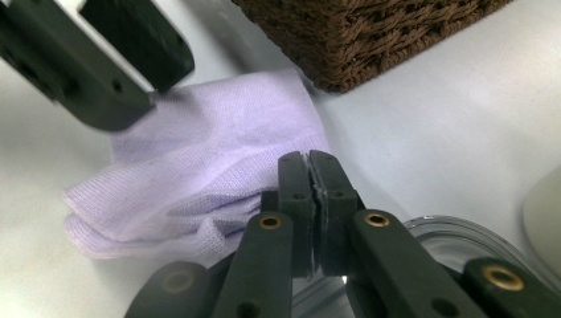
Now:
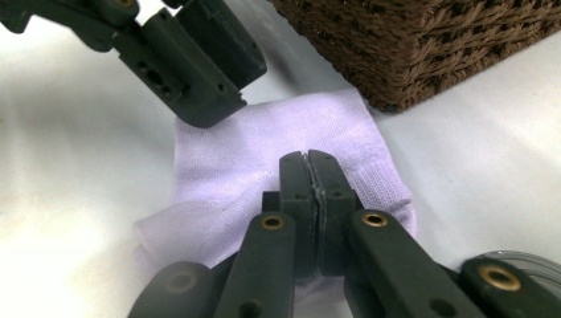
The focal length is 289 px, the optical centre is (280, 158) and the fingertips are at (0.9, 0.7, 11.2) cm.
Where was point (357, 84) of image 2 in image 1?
[303, 66]
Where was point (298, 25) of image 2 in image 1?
[249, 13]
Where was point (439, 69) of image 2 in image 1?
[377, 48]
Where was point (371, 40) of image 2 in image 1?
[308, 22]
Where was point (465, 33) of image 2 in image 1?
[396, 12]
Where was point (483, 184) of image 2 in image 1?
[420, 157]
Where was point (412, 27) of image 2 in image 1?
[335, 6]
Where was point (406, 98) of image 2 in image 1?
[347, 78]
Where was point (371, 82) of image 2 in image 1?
[313, 64]
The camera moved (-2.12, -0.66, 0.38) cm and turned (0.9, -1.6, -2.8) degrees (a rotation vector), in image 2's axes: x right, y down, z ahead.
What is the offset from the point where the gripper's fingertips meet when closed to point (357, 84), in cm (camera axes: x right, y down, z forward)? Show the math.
Match in image 1: (303, 66)
Lens distortion: small
Corrected for the turn = (303, 66) rotated by (-0.9, 1.6, 2.8) degrees = (315, 72)
Parallax in x = 315 - 357 = -42 px
Pixels from centre = 315 - 280 = 35 px
Depth = (focal length * move right - pixels from centre * move ahead) / parallax = (289 * (-2.12) - 35 * 0.38) / (-42) = (-612.68 - 13.3) / (-42) = -625.98 / (-42) = 14.9 cm
Right of the camera = (x - centre x) * depth / focal length = (357 - 280) * 14.9 / 289 = 4.0 cm
Down from the camera = (y - centre y) * depth / focal length = (84 - 158) * 14.9 / 289 = -3.8 cm
From the fingertips = (right, down, depth) - fingertips = (4.0, -3.8, 14.9) - (0.9, 0.7, 11.2) = (3.1, -4.5, 3.7) cm
If I closed now, would that point be between the fingertips? no
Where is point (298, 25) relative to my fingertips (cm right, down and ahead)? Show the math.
Match in image 1: (249, 13)
Lens distortion: small
Corrected for the turn = (249, 13) rotated by (-0.9, 1.6, 2.8) degrees = (264, 18)
Parallax in x = 264 - 298 = -34 px
Pixels from centre = 264 - 280 = -16 px
Depth = (focal length * move right - pixels from centre * move ahead) / parallax = (289 * (-2.12) - (-16) * 0.38) / (-34) = (-612.68 - (-6.08)) / (-34) = -606.6 / (-34) = 17.8 cm
Right of the camera = (x - centre x) * depth / focal length = (298 - 280) * 17.8 / 289 = 1.1 cm
Down from the camera = (y - centre y) * depth / focal length = (25 - 158) * 17.8 / 289 = -8.2 cm
From the fingertips = (right, down, depth) - fingertips = (1.1, -8.2, 17.8) - (0.9, 0.7, 11.2) = (0.2, -8.9, 6.6) cm
If I closed now, would that point be between the fingertips? no
